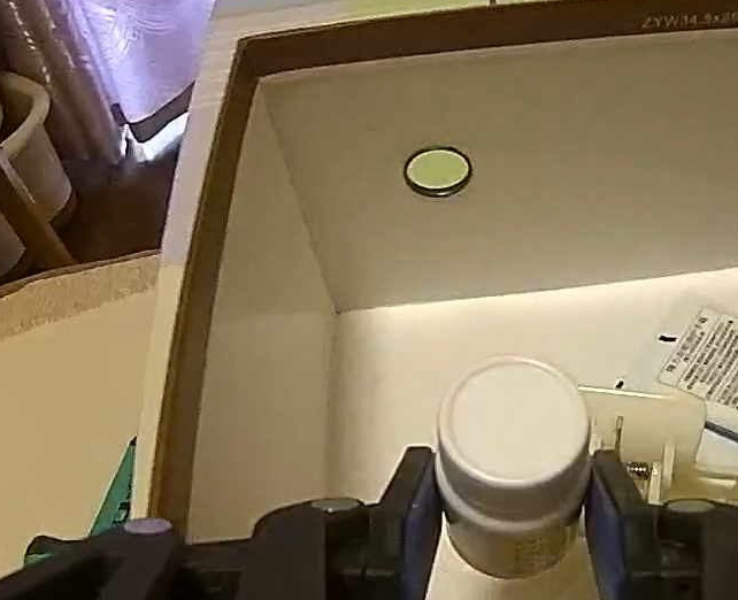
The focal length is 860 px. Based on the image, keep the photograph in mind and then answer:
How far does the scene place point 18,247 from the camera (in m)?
1.254

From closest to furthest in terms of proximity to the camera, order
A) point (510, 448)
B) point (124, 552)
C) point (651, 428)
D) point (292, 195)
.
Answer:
point (124, 552) < point (510, 448) < point (651, 428) < point (292, 195)

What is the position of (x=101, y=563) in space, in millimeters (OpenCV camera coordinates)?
(-31, 29, 90)

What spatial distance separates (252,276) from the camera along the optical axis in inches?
8.07

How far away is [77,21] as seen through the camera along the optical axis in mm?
1390

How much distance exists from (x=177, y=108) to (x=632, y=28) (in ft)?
4.854

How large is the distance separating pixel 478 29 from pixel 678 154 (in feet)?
0.245

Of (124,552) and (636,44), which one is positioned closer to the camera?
(124,552)

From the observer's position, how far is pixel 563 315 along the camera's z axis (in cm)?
28.3

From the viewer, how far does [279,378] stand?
22.1 centimetres

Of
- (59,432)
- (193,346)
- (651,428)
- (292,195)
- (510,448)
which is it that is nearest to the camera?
(510,448)

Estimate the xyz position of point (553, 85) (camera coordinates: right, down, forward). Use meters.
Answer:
(0.049, -0.058, 0.222)

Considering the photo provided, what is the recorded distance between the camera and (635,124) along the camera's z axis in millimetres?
231

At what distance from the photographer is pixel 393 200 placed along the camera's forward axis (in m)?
0.257

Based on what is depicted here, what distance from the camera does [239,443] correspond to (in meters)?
0.182

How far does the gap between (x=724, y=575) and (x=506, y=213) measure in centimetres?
18.9

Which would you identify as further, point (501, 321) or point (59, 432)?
point (59, 432)

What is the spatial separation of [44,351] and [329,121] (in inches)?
21.29

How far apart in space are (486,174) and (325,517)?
0.534ft

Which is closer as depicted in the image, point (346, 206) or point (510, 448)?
point (510, 448)

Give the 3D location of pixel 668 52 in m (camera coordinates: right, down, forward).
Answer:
(0.078, -0.066, 0.211)

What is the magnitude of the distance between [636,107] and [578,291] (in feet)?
0.260

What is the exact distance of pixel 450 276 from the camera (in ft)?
0.933
